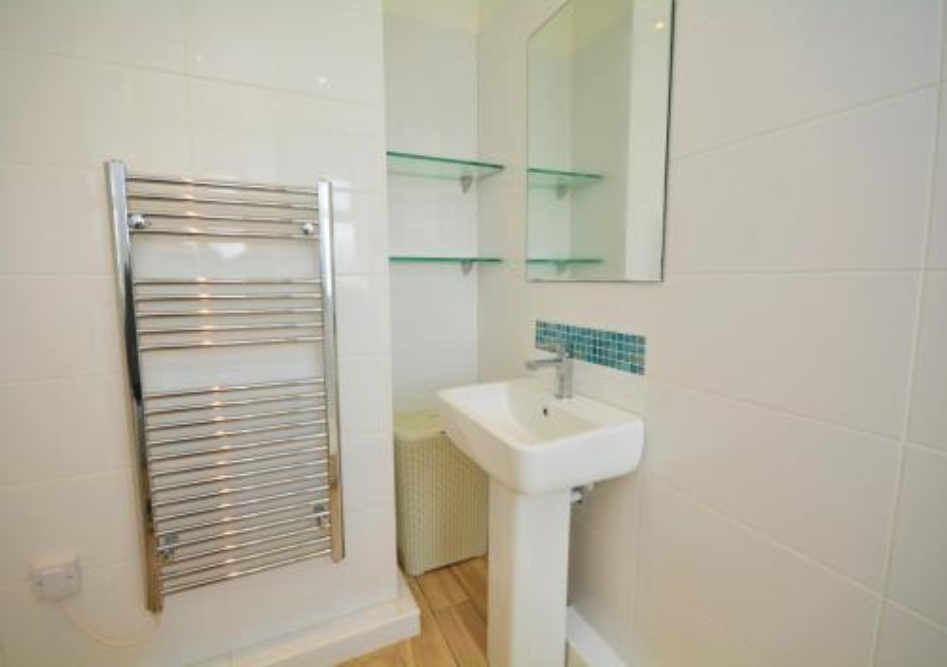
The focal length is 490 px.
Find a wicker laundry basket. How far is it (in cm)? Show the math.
Location: (436, 497)
Opposite edges: (421, 412), (447, 563)
Apparent size = √((447 - 421)² + (563 - 412)²) = 153 px
True size ≈ 54.0 cm
Depth = focal length · true size / apparent size = 490 · 54.0 / 153 = 172.9 cm
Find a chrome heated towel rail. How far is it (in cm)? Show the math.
Location: (228, 374)
Opposite edges: (216, 180), (243, 575)
Apparent size = √((243 - 216)² + (575 - 180)²) = 396 px
True size ≈ 101.8 cm
Depth = focal length · true size / apparent size = 490 · 101.8 / 396 = 126.0 cm
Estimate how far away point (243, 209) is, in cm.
123.1
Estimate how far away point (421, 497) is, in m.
1.67
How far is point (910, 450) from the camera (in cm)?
77.1
